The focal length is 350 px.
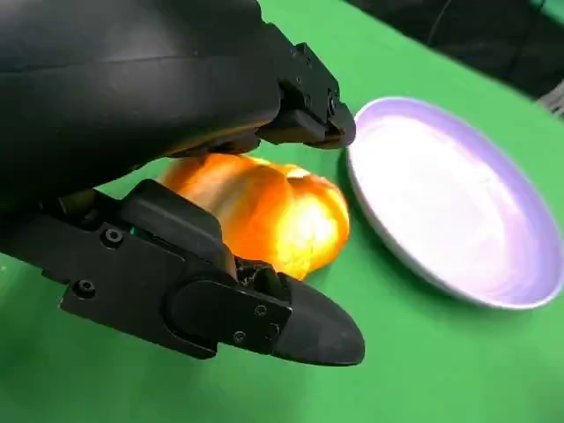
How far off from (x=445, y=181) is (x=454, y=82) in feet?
0.684

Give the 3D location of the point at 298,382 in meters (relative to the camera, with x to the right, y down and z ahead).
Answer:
(0.006, 0.083, 0.168)

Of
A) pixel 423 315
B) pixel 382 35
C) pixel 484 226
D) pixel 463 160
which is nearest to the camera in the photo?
pixel 423 315

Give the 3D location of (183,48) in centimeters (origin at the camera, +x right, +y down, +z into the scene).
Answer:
(-2.0, -3.3, 6.8)

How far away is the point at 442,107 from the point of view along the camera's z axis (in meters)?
0.389

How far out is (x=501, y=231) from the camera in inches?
11.48

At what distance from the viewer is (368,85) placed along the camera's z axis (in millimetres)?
356

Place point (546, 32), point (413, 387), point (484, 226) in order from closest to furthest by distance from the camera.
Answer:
1. point (413, 387)
2. point (484, 226)
3. point (546, 32)

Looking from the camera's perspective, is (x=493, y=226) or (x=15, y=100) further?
(x=493, y=226)

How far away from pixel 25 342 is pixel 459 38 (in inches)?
40.18

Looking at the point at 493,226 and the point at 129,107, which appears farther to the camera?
the point at 493,226

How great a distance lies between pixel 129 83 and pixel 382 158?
0.253 meters

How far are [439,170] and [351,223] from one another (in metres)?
0.125

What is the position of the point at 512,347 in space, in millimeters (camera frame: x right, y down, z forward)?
(151, 90, 229)

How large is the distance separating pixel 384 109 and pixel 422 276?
15.4 centimetres

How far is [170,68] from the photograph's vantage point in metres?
0.066

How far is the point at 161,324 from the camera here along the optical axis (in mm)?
82

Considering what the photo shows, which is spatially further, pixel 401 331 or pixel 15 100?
pixel 401 331

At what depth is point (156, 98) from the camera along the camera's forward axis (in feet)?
0.210

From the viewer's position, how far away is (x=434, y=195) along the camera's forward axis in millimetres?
288

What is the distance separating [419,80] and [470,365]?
0.320m

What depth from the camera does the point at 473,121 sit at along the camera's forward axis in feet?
1.303

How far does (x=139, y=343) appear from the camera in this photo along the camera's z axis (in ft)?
0.504
